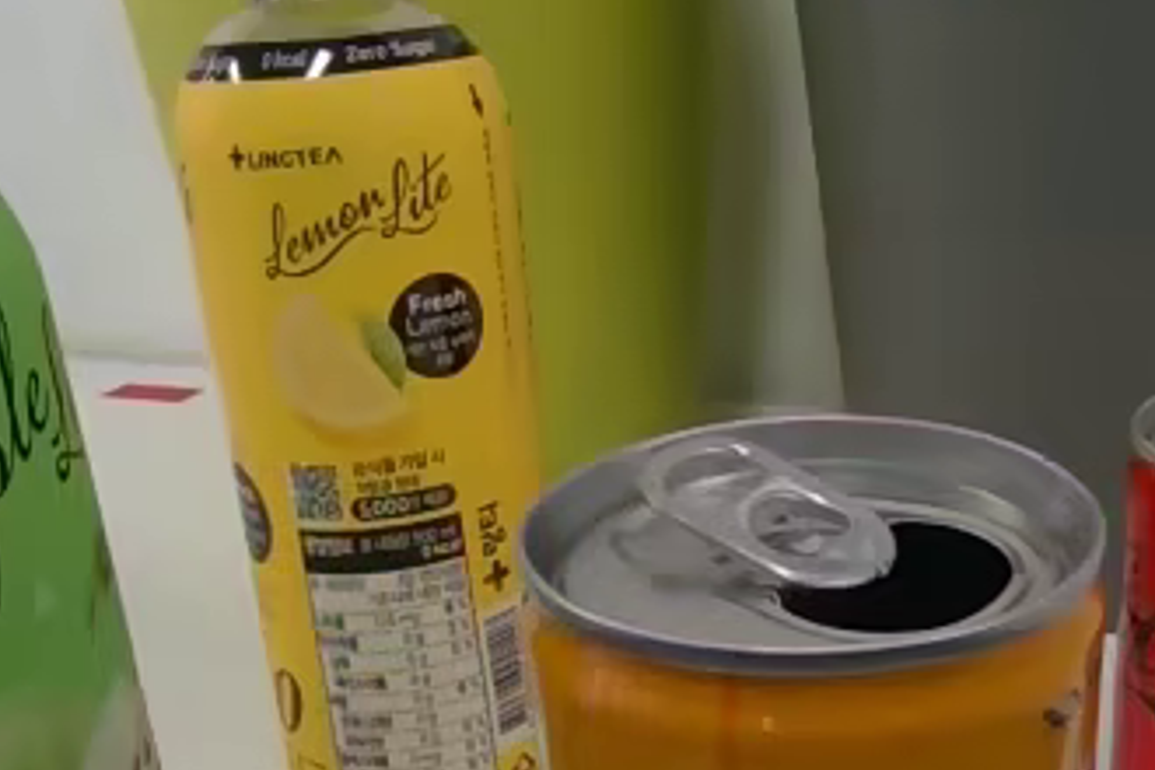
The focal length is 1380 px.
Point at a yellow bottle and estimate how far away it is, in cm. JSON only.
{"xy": [351, 208], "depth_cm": 24.4}
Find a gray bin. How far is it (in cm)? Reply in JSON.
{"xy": [1086, 54], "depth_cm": 31.4}
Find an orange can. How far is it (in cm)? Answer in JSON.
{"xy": [824, 768], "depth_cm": 10.4}
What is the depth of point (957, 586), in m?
0.117
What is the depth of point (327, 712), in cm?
28.2
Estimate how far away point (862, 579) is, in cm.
11.8
